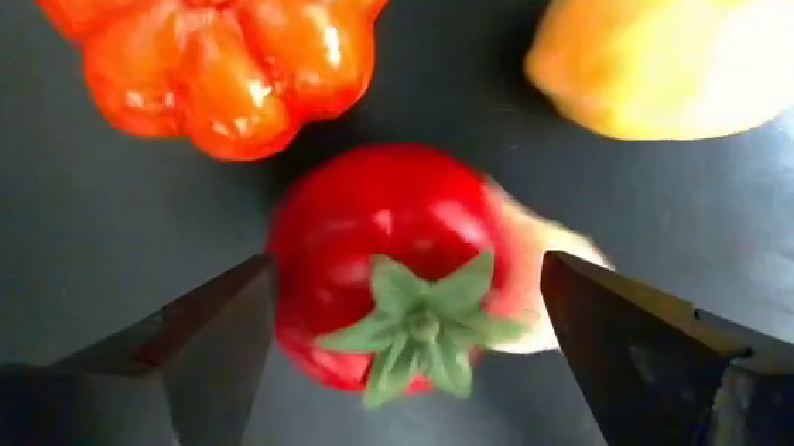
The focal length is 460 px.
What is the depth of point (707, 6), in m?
0.111
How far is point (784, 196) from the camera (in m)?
0.187
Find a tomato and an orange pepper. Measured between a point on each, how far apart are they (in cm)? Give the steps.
Tomato: pixel (394, 263), depth ≈ 10.0 cm
Orange pepper: pixel (219, 30), depth ≈ 9.1 cm
Difference across the image ≈ 5.9 cm
Depth difference = 10.0 − 9.1 = 0.9 cm
Straight-line distance = √(difference across the image² + depth difference²) = √(5.9² + 0.9²) = 6.0 cm
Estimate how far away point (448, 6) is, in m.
0.153
